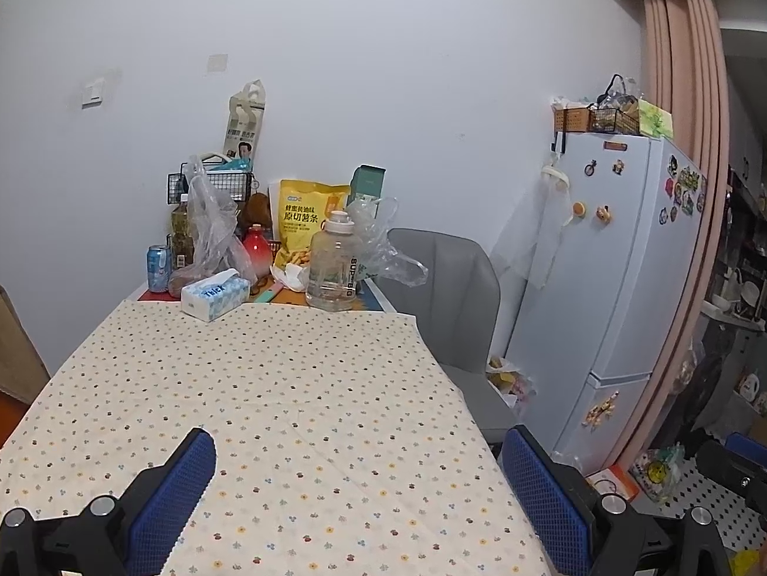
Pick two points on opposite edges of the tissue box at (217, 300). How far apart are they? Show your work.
Real size ≈ 8.4 cm
Edges: (207, 277), (224, 314)
Apparent size = sqrt((224 - 207)^2 + (314 - 277)^2) = 41 px
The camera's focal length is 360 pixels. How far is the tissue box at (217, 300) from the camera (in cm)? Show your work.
Depth = focal length * real size / apparent size = 360 * 8.4 / 41 = 73.8 cm
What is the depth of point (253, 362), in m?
0.589
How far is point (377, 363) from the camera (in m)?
0.648
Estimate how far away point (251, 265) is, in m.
0.895
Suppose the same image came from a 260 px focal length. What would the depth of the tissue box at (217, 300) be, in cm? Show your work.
Depth = focal length * real size / apparent size = 260 * 8.4 / 41 = 53.3 cm
